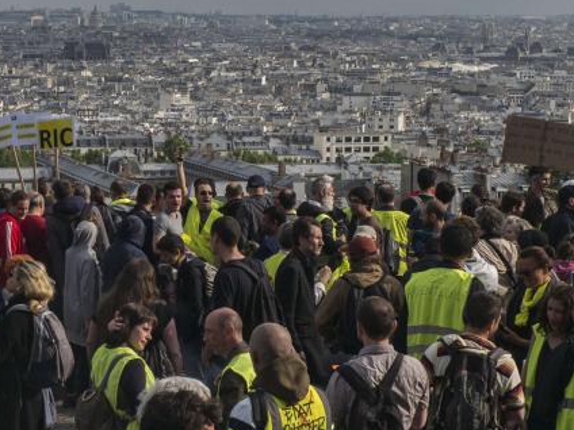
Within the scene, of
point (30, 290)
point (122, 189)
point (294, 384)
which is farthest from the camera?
point (122, 189)

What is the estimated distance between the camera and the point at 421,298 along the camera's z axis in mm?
8858

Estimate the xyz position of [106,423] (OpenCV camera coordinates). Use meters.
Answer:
(-0.69, 0.80, 6.94)

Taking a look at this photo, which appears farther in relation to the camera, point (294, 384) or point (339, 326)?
point (339, 326)

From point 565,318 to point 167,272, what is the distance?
9.59ft

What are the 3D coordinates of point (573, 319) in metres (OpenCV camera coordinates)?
(1.20, 0.44, 7.87)

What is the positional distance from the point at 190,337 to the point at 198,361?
0.29 metres

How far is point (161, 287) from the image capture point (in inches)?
400

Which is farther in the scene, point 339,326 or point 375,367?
point 339,326

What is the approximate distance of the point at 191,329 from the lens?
32.0 feet

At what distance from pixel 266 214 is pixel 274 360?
5728 millimetres

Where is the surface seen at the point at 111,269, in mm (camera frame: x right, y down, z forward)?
(-1076, 338, 11243)

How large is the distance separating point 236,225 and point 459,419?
2.45 m

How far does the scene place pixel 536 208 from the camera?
13.2 metres

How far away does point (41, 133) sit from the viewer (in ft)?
55.9

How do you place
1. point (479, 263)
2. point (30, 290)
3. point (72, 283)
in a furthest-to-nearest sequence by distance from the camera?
1. point (72, 283)
2. point (479, 263)
3. point (30, 290)

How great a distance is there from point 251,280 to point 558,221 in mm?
3682

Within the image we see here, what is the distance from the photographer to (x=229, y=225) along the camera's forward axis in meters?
9.46

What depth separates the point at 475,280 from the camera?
877cm

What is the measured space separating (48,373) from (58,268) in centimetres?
414

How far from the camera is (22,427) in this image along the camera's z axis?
8.23m

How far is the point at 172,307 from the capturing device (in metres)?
9.45

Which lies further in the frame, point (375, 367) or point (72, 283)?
point (72, 283)
